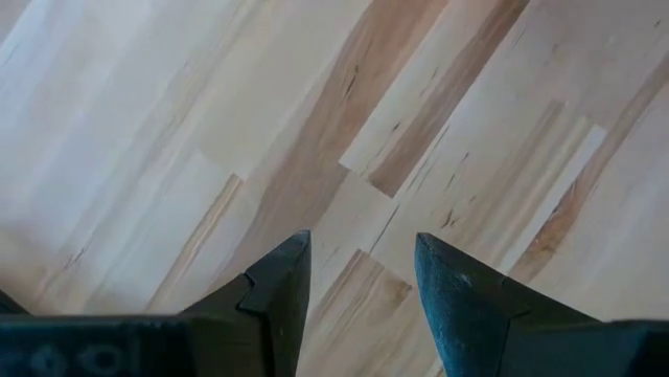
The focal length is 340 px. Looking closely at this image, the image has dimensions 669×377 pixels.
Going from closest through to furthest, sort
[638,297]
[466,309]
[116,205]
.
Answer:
[466,309], [638,297], [116,205]

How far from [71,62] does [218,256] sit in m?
0.186

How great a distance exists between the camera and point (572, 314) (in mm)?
60

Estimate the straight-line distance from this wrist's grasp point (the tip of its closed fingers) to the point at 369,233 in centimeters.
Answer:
11.8

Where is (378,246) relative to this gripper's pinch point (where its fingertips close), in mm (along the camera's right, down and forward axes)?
(18, 17, 117)

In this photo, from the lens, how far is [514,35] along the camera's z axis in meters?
0.222

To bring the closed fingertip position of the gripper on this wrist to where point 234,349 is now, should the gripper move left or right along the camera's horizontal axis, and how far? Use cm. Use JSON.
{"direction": "left", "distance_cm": 2.4}

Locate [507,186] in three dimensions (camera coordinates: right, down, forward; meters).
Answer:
(0.111, -0.003, 0.219)

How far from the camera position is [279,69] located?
0.777 feet

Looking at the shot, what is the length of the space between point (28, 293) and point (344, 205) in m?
0.246

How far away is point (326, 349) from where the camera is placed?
227 millimetres

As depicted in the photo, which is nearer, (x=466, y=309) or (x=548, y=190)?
(x=466, y=309)

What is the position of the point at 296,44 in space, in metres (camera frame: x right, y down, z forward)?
(-0.029, -0.103, 0.236)

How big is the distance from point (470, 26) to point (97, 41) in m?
0.271

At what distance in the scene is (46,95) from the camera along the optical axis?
0.833 feet

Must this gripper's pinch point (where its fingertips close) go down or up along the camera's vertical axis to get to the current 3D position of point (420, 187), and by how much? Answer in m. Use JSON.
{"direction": "up", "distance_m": 0.022}

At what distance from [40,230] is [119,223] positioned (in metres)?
0.064

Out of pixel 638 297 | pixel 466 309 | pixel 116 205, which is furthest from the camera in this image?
pixel 116 205

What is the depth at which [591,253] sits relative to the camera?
0.213 m

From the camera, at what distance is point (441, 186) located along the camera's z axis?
22.3cm

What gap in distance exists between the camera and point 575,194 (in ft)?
0.705

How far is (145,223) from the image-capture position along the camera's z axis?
243 millimetres

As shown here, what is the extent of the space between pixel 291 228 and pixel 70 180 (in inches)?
6.76

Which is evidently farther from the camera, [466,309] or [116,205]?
[116,205]

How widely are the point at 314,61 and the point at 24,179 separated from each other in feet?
0.773

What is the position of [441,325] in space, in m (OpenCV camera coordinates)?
(0.028, 0.035, 0.089)

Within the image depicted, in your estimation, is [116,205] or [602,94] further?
[116,205]
